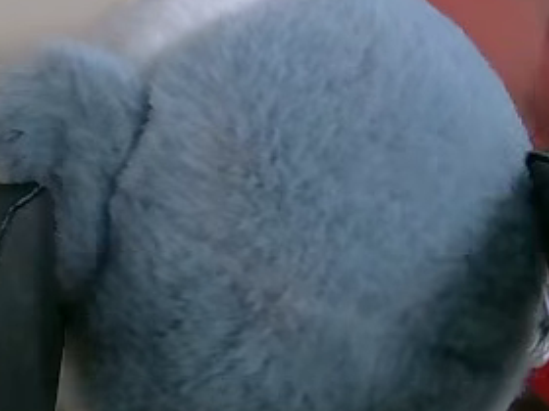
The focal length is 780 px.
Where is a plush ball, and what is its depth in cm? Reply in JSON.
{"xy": [302, 214], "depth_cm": 8.6}
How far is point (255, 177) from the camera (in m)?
0.087
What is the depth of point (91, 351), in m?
0.087
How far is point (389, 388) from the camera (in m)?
0.088
